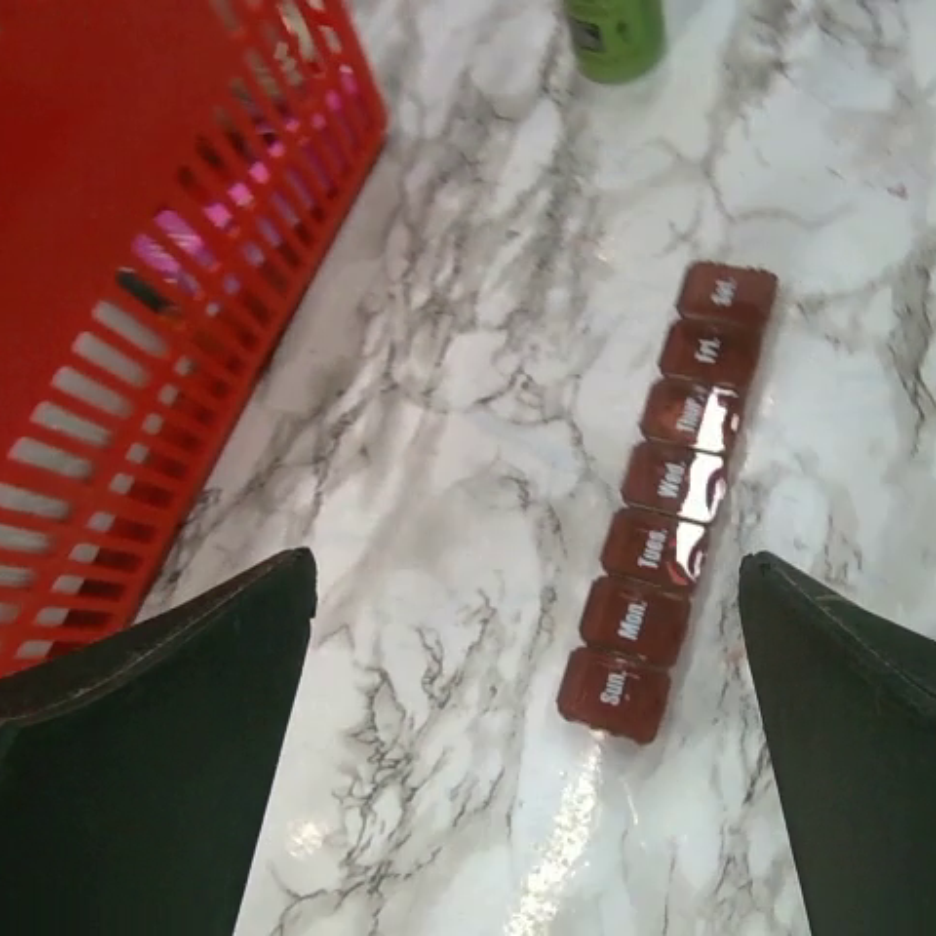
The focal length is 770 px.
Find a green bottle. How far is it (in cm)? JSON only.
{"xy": [619, 34], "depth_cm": 37.2}
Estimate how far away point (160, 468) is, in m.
0.35
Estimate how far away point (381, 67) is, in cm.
44.9
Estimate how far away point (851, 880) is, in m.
0.09
